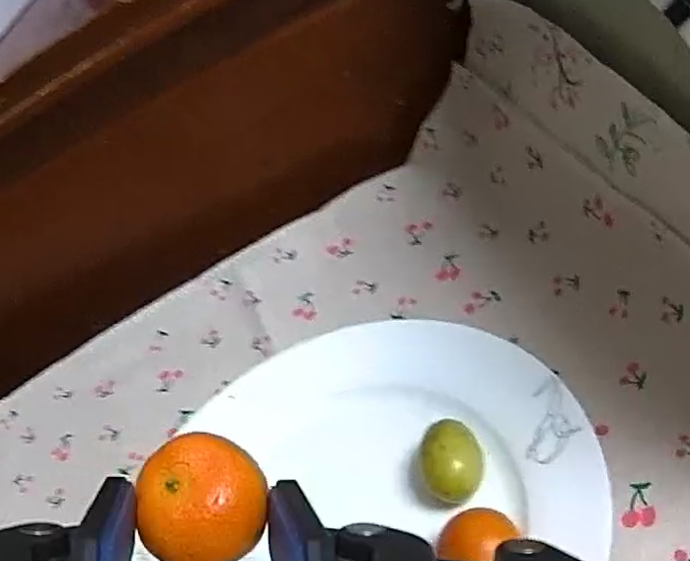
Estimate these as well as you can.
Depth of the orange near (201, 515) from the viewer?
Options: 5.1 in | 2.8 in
5.1 in
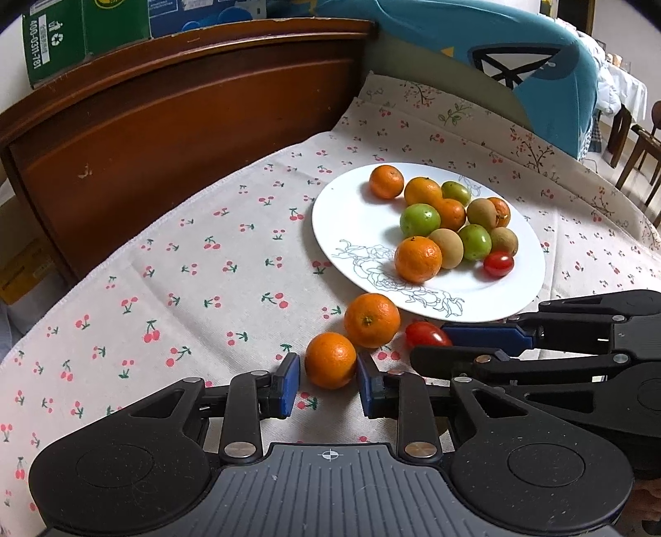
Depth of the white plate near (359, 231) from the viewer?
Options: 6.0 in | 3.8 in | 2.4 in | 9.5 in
9.5 in
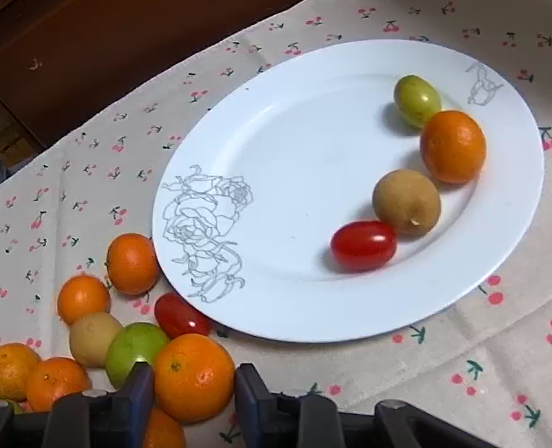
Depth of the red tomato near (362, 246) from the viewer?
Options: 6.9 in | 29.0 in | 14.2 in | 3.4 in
6.9 in
